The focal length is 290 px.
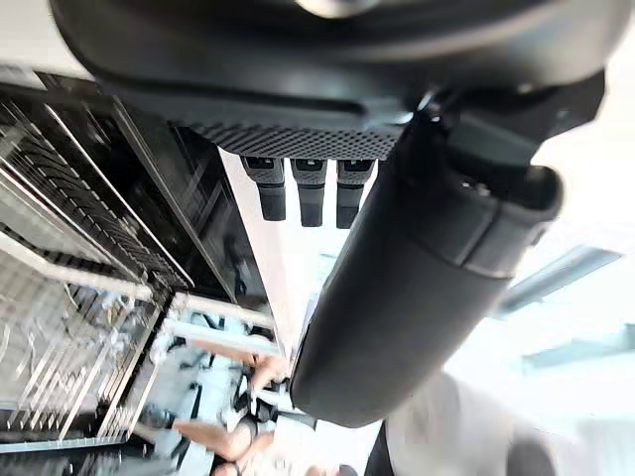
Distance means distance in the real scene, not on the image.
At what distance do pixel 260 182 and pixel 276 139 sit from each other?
65 millimetres

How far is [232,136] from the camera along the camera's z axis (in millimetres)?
80

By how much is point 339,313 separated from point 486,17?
5.3 centimetres

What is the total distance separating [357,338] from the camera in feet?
0.201

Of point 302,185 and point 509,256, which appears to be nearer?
point 509,256

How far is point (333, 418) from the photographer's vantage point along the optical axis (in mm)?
83

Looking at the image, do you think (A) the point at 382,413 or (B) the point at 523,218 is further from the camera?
(A) the point at 382,413

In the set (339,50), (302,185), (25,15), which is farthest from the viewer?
(25,15)

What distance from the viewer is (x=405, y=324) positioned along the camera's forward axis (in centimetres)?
5.6

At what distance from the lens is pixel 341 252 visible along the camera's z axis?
0.067 meters

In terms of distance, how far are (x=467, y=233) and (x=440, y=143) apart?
0.014 m

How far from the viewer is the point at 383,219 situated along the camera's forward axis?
0.166 feet

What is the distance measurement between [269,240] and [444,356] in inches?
12.42

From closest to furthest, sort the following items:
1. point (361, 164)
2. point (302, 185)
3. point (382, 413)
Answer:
1. point (382, 413)
2. point (361, 164)
3. point (302, 185)

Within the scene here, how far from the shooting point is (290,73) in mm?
44

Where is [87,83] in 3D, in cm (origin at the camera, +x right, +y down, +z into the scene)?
(-21.4, -14.7, 25.7)

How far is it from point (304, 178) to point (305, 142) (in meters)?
0.064

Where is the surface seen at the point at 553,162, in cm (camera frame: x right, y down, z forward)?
(25.6, -10.3, 34.3)

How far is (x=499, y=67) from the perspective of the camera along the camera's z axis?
0.135 feet

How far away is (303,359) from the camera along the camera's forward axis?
8.0 centimetres

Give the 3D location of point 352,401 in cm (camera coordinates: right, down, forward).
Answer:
(0.5, 3.8, 7.4)

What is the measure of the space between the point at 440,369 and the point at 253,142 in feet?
0.251
